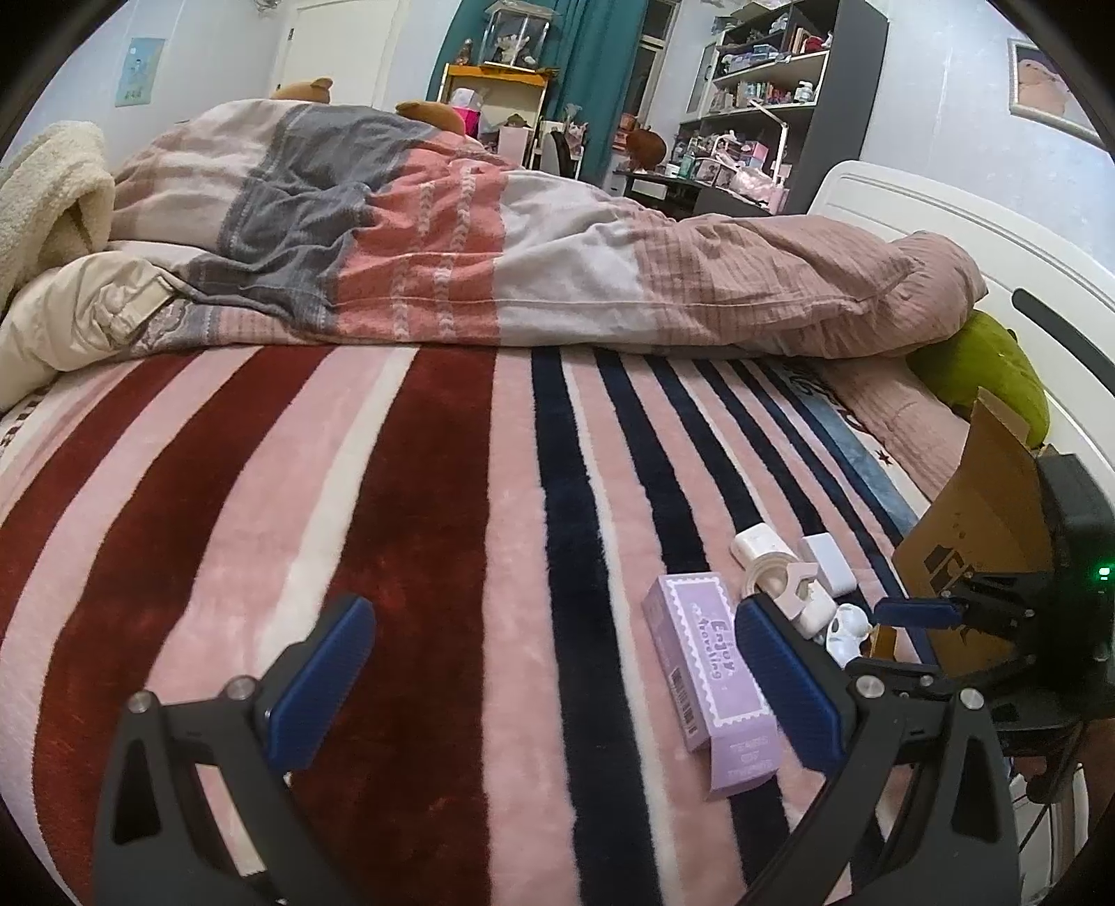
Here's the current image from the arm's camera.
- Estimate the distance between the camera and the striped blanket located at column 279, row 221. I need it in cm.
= 32.3
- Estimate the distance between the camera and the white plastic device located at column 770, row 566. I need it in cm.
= 22.7
